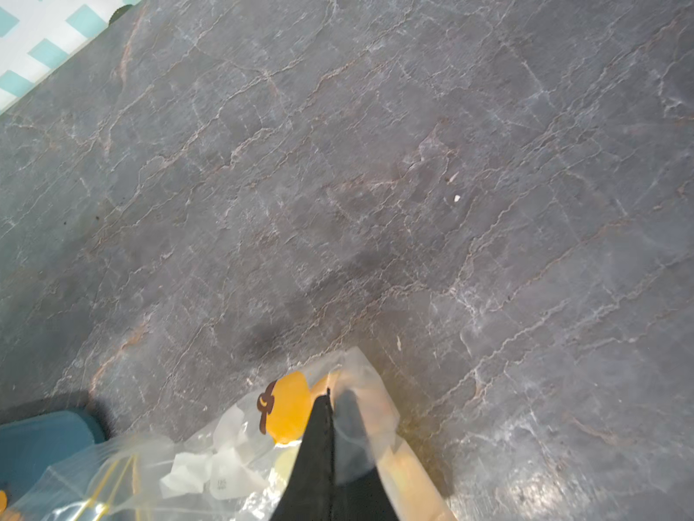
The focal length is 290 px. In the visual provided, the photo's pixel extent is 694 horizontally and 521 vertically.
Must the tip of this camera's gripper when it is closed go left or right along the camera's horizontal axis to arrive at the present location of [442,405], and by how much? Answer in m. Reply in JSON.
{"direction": "right", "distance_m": 0.060}

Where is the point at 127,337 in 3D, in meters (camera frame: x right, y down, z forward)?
(-0.182, 0.060, 0.233)

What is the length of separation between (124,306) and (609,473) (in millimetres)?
335

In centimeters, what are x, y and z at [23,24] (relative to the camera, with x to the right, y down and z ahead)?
(-34.2, -23.1, 28.0)

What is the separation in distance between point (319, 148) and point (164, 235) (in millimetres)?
146

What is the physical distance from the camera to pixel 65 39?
30.5cm

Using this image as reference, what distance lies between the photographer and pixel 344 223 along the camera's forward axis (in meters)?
0.198

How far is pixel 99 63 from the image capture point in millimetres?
270

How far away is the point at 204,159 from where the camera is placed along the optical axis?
230 millimetres

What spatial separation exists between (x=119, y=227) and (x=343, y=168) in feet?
0.676

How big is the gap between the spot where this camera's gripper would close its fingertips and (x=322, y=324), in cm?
10.1

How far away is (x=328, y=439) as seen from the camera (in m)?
0.075

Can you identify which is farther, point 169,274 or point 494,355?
point 169,274

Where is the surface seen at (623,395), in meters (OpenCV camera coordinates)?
(0.139, 0.063, 0.157)

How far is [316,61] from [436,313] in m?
0.188

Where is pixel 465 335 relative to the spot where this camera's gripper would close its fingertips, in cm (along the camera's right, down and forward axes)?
(7.4, -0.7, 7.9)

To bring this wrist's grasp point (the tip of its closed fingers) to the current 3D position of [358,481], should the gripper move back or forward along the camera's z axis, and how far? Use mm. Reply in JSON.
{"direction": "back", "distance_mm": 33}

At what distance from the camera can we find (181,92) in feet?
0.793

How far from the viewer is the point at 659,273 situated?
0.158m

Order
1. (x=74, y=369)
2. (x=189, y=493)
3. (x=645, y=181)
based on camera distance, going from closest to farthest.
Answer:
(x=645, y=181) → (x=189, y=493) → (x=74, y=369)

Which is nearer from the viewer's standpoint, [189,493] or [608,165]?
[608,165]

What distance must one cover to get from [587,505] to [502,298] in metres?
0.101

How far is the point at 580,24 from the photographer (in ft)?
0.574

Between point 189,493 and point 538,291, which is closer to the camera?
point 538,291

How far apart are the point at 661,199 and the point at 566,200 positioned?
0.136 feet

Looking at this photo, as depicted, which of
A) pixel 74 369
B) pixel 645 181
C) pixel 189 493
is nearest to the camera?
pixel 645 181

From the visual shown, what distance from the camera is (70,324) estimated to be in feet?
0.818
